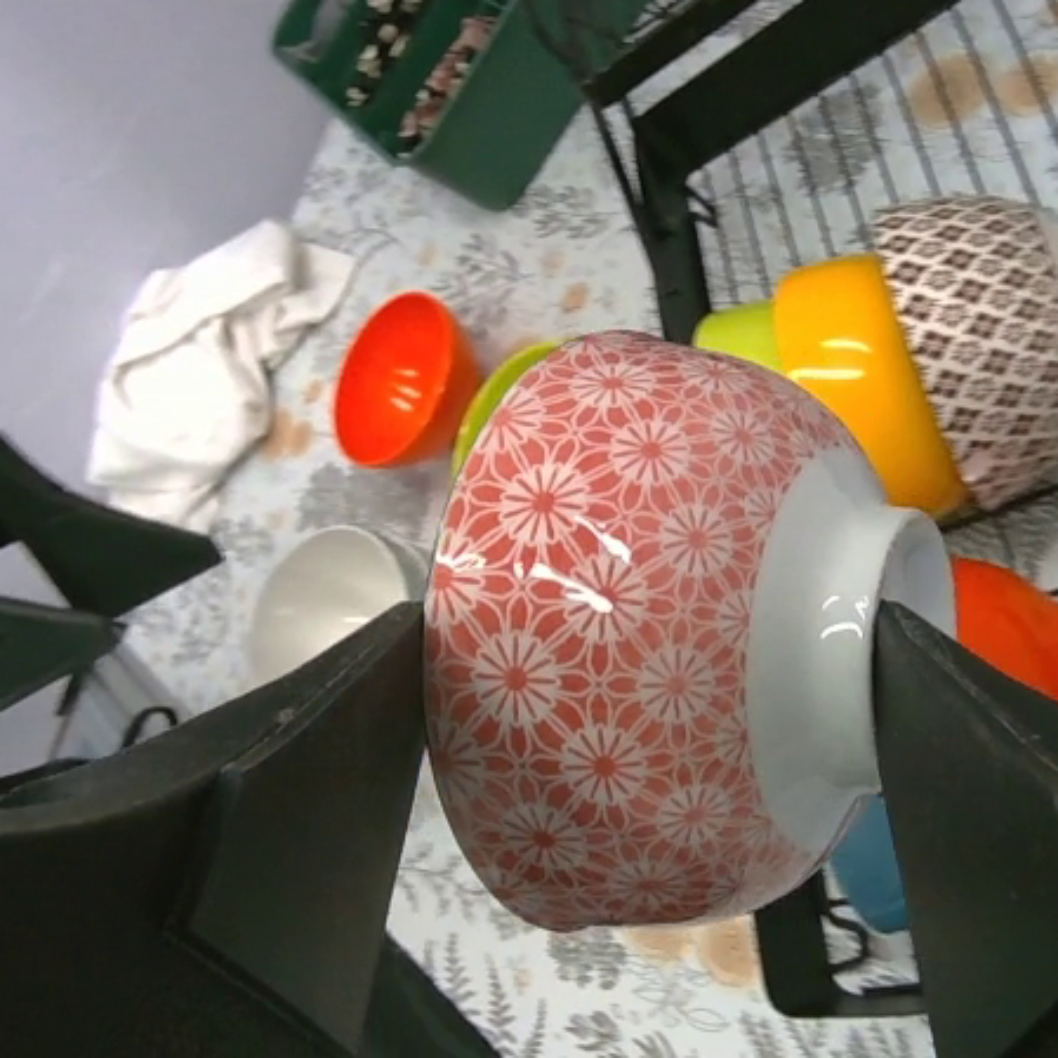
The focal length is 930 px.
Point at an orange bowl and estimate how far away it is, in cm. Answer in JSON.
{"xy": [411, 375], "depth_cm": 59.2}
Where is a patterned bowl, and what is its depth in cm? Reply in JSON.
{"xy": [672, 550], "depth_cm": 13.2}
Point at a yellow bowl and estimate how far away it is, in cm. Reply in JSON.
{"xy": [840, 340], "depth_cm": 30.6}
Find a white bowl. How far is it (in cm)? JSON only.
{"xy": [342, 576], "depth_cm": 52.1}
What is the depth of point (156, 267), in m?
0.795
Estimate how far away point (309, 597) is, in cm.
51.9
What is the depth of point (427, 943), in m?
0.507
